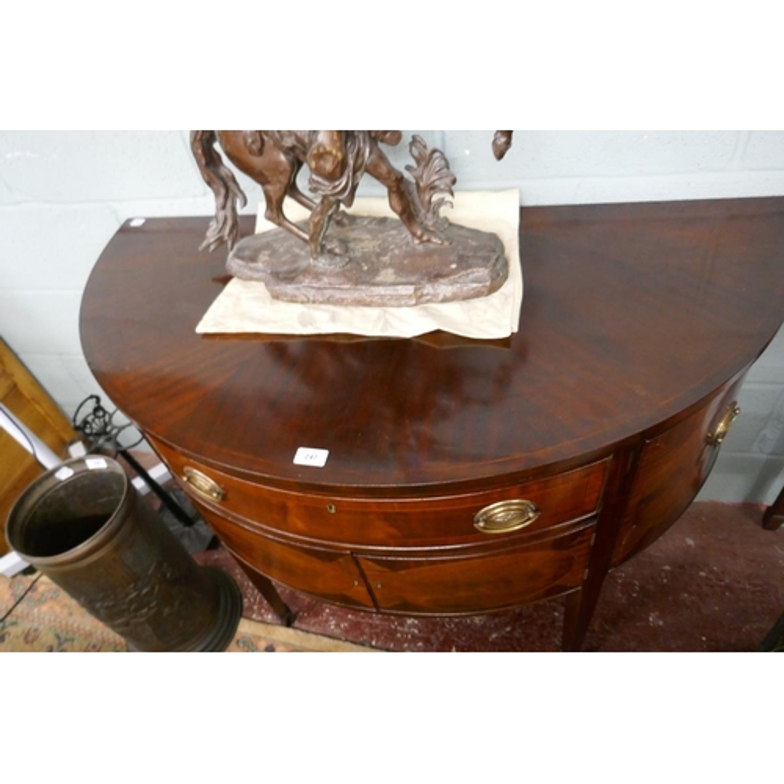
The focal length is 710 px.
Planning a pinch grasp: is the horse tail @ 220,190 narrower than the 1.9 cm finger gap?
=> No
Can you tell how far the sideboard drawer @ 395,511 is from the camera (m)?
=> 0.864
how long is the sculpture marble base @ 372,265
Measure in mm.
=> 405
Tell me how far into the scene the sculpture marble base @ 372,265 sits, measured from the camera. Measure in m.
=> 1.028
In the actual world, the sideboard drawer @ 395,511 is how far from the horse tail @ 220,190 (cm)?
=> 55.5
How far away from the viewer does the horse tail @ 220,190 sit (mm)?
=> 1059
